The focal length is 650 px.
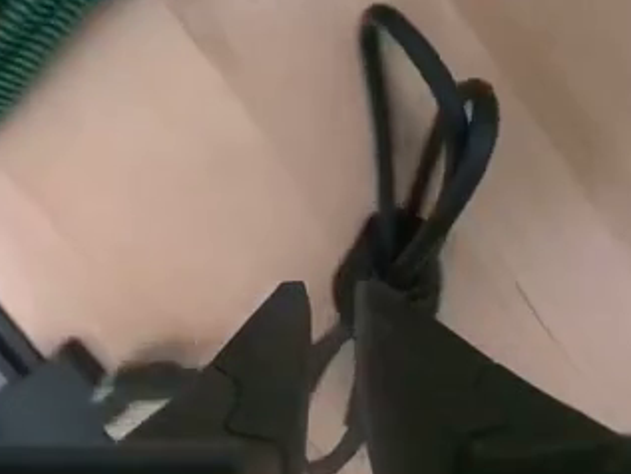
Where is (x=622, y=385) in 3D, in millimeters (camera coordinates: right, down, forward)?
(63, 30, 140)

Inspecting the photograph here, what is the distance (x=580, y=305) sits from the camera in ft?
0.442

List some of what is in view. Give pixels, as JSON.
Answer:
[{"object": "thin black looped cable", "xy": [428, 162]}]

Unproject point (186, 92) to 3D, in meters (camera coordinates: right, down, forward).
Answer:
(-0.028, -0.032, 0.138)

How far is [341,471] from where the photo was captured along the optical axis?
0.177 metres

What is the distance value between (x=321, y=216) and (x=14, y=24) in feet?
0.247

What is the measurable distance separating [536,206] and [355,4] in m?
0.052

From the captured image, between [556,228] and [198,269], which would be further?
[198,269]

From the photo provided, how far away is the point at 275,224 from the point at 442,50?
0.053 metres

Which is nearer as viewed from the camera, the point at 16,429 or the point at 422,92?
the point at 422,92

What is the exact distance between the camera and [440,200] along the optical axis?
120 mm

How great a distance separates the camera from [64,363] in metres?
0.180

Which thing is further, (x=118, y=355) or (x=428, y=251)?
(x=118, y=355)

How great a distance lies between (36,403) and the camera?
188 mm

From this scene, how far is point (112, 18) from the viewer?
135 mm

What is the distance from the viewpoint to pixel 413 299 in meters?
0.136

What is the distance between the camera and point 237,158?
0.142 m

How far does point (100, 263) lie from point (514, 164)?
10.6 centimetres
